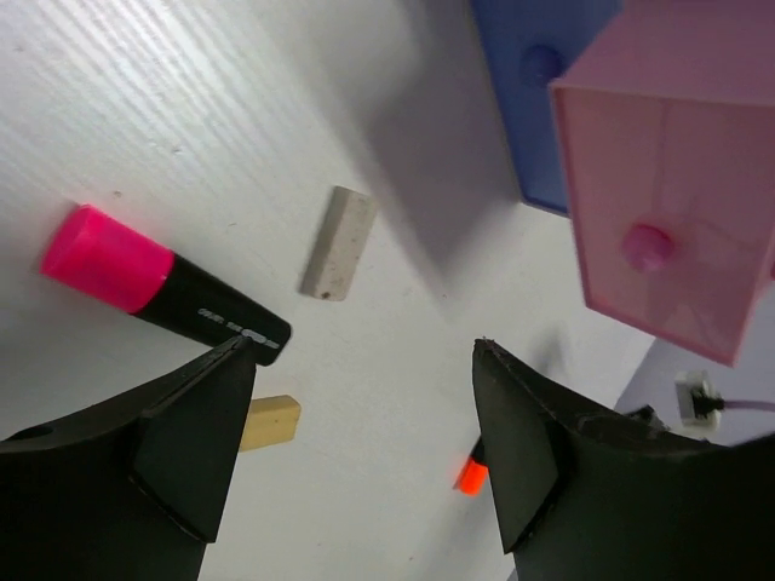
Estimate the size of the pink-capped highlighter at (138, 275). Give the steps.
Actual span ≈ 10.3 cm
Edges: (56, 234), (282, 347)
Span in pixels = √((282 − 56)² + (347 − 234)²) = 253 px
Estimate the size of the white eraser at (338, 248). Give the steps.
Actual span ≈ 5.3 cm
Edges: (321, 298), (358, 192)
Span in pixels = √((358 − 321)² + (298 − 192)²) = 112 px
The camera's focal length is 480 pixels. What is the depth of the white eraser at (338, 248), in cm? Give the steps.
Depth = focal length × actual span / span in pixels = 480 × 5.3 / 112 = 22.7 cm
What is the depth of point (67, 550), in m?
0.066
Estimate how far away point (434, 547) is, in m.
0.483
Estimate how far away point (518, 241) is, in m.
0.364
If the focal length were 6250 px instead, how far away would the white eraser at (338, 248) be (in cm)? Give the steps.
Depth = focal length × actual span / span in pixels = 6250 × 5.3 / 112 = 295.8 cm
